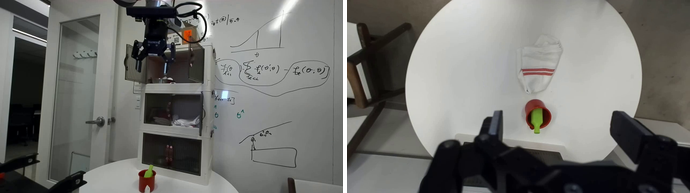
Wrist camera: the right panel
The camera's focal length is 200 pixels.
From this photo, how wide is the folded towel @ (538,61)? approx. 182 millimeters
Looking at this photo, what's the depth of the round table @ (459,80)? approx. 719 millimeters
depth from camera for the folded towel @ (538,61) approx. 681 millimeters
